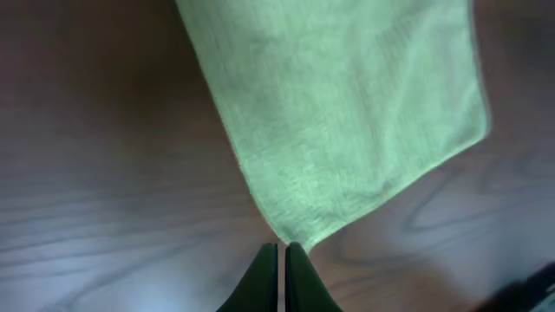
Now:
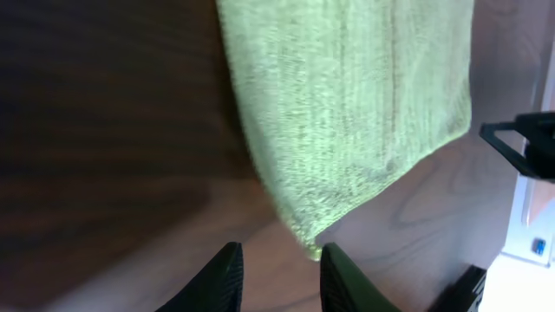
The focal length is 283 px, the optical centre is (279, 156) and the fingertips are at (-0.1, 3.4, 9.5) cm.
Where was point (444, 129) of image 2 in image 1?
[452, 141]
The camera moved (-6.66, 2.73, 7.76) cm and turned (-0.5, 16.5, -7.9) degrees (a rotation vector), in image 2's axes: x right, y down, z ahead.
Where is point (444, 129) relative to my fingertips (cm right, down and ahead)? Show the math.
Same point in image 1: (452, 141)
Lens distortion: small
Without the rotation = (452, 141) rotated by (0.5, -16.5, 7.9) degrees = (355, 156)
Parallax in x = 355 - 444 = -89 px
Pixels from centre = 355 - 279 = 76 px
Depth = (focal length * move right - pixels from centre * move ahead) / parallax = (283 * (-6.66) - 76 * 7.76) / (-89) = (-1884.78 - 589.76) / (-89) = -2474.54 / (-89) = 27.8 cm
Right of the camera ~ 16.4 cm
Down from the camera ~ -2.7 cm
Offset = (right, down, depth) - fingertips = (16.4, -2.7, 27.8) - (-0.1, 3.4, 9.5) = (16.5, -6.1, 18.3) cm
Between the fingers? no
